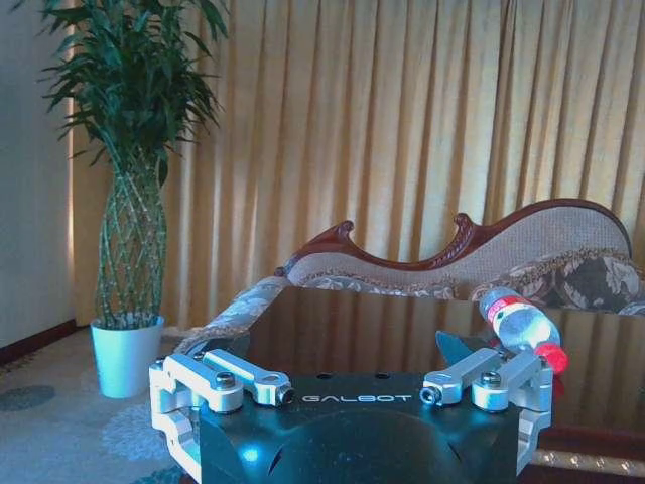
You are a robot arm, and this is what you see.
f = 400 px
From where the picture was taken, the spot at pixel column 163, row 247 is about 77.2 in away.
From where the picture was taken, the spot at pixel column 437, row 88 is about 93.6 in away.
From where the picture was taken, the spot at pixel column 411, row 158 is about 95.4 in away.
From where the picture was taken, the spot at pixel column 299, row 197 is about 98.7 in away.
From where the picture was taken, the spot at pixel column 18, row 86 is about 83.9 in away.
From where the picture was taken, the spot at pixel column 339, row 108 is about 95.6 in away.
